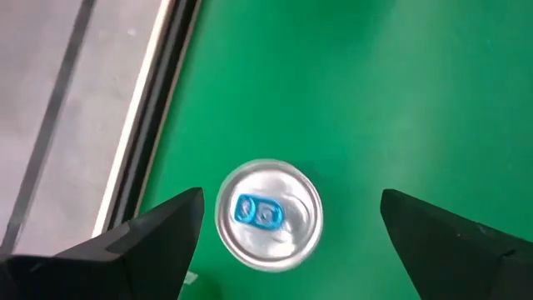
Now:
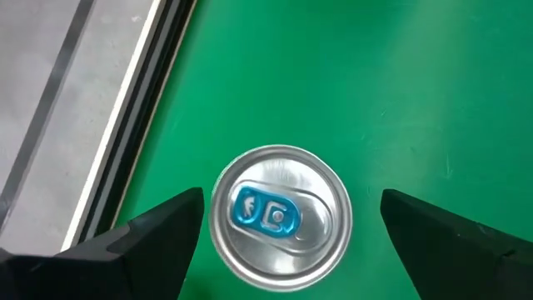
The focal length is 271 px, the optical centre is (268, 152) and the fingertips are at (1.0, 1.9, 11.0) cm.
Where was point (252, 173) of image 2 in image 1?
[248, 183]
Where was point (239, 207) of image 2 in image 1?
[239, 208]
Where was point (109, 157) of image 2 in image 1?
[126, 168]
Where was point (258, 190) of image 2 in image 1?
[252, 196]
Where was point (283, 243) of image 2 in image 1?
[273, 234]
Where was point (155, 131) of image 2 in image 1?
[164, 141]
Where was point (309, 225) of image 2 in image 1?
[292, 219]
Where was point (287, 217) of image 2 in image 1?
[275, 214]
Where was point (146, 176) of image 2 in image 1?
[159, 181]
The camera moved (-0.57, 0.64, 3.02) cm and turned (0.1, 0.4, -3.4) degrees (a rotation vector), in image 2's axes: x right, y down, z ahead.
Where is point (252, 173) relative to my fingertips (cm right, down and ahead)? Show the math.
Same point in image 1: (248, 183)
Lens distortion: small
With the camera's turn undone = (248, 183) rotated by (-0.1, -0.4, 3.4) degrees = (244, 182)
Shift in y = 182 - 173 = 9 px, too small to triangulate
Estimated depth: about 9.4 cm
Right of the camera = (x - centre x) * depth / focal length = (252 - 268) * 9.4 / 271 = -0.6 cm
Down from the camera = (y - centre y) * depth / focal length = (173 - 152) * 9.4 / 271 = 0.7 cm
Offset = (right, down, depth) - fingertips = (-0.6, 0.7, 9.4) - (1.0, 1.9, 11.0) = (-1.6, -1.2, -1.6) cm
Between the fingers? maybe
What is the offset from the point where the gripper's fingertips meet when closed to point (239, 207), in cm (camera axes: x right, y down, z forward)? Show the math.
Same point in image 1: (239, 208)
Lens distortion: small
With the camera's turn undone = (239, 208) rotated by (-0.1, -0.4, 3.4) degrees = (234, 207)
Shift in x = 234 - 239 = -5 px, too small to triangulate
Estimated depth: about 9.3 cm
Right of the camera = (x - centre x) * depth / focal length = (239 - 268) * 9.3 / 271 = -1.0 cm
Down from the camera = (y - centre y) * depth / focal length = (207 - 152) * 9.3 / 271 = 1.9 cm
Offset = (right, down, depth) - fingertips = (-1.0, 1.9, 9.3) - (1.0, 1.9, 11.0) = (-2.0, 0.0, -1.7) cm
Between the fingers? maybe
